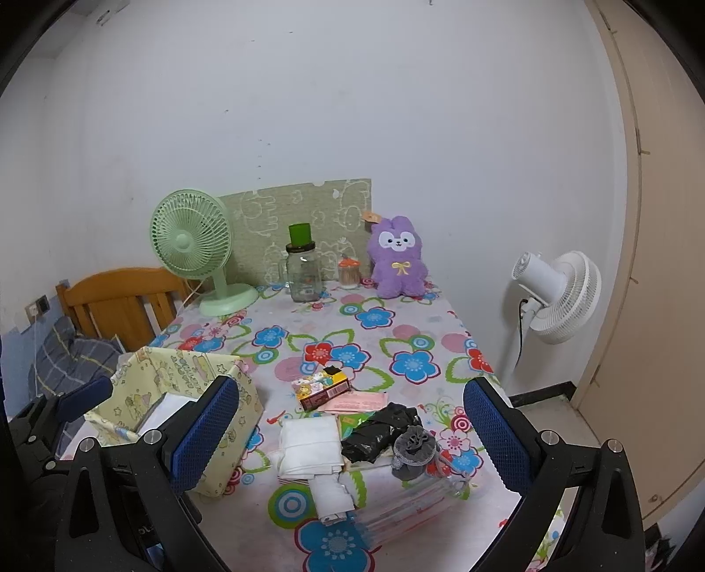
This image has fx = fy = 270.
Q: Camera-to-spot at pixel column 200, row 421 range?
1. 2.9 inches 2. 5.7 inches 3. 1.5 inches
A: 1
Q: In terms of distance from the camera, does the spot at pixel column 425, row 296 exceed the spot at pixel column 463, row 482?
1. Yes 2. No
A: 1
Q: Would the spot at pixel column 418, row 286 be more than 18 inches from the camera in this shot?
1. Yes 2. No
A: 1
Q: Which is farther away in this picture, the spot at pixel column 524, row 231 or the spot at pixel column 325, row 367?
1. the spot at pixel column 325, row 367 2. the spot at pixel column 524, row 231
A: 2
Q: Tell me the distance from the viewpoint to the spot at pixel column 473, row 502.
1. 52.8 inches 2. 7.9 inches 3. 28.0 inches 4. 14.8 inches
A: 2
